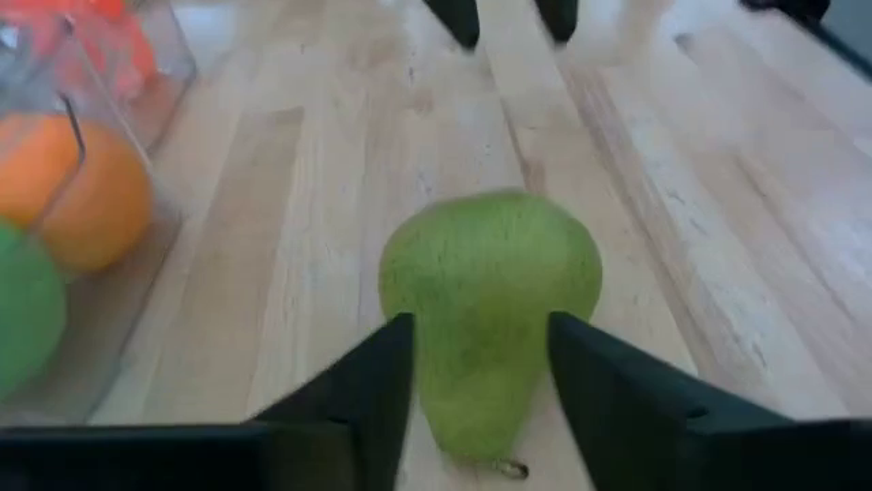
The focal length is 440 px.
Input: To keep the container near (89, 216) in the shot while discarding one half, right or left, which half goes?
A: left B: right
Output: B
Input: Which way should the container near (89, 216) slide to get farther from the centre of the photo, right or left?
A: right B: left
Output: B
